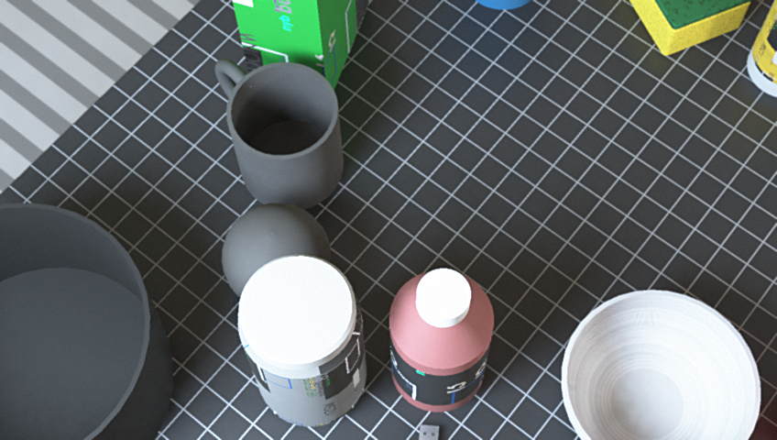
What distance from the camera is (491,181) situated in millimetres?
854

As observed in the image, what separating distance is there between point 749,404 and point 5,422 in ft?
1.538

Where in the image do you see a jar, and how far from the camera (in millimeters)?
(304, 339), 672 millimeters

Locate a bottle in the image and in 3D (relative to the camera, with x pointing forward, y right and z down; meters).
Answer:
(440,339), at (0.692, 0.029, 0.068)

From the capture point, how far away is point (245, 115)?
0.830m

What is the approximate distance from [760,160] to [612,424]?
0.225 m

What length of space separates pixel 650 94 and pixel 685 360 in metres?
0.204

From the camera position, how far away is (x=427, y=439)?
773 mm

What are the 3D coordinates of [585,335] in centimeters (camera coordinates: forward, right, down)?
(76.9, 12.4, 7.3)

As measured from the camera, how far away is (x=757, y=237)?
834mm

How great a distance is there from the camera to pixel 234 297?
0.820 m

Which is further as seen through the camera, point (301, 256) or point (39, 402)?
point (39, 402)

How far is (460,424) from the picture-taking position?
782mm

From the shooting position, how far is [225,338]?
0.808m

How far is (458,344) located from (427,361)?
0.84 inches

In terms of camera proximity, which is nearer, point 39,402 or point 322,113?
point 39,402

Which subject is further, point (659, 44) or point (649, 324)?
point (659, 44)

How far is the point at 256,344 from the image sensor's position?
67.1 centimetres

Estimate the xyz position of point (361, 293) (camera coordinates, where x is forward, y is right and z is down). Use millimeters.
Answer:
(820, -18, 50)
